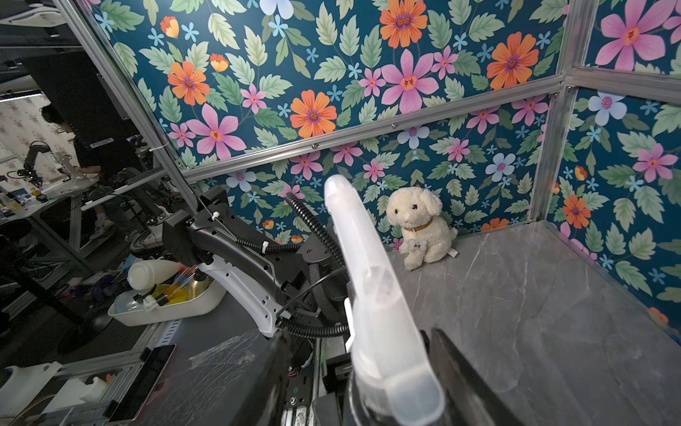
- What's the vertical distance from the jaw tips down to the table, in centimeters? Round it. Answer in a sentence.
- The drop is 47cm.
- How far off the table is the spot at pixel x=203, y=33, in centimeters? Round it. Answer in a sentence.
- It's 65cm up.
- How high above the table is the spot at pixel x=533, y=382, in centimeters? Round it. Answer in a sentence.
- It's 0cm up.
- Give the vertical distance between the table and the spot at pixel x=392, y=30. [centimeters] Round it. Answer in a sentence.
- Its height is 56cm.
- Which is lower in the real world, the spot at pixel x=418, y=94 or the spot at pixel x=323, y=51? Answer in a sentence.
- It's the spot at pixel x=418, y=94.
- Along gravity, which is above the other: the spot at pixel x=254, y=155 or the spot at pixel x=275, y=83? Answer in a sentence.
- The spot at pixel x=275, y=83 is higher.
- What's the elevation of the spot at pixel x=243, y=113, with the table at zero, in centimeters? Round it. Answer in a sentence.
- It's 49cm up.
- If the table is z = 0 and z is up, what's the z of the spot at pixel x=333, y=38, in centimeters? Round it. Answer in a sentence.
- It's 58cm up.
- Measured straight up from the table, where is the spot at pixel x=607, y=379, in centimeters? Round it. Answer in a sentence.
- Its height is 0cm.
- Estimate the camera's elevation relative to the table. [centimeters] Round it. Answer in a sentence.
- It's 57cm up.
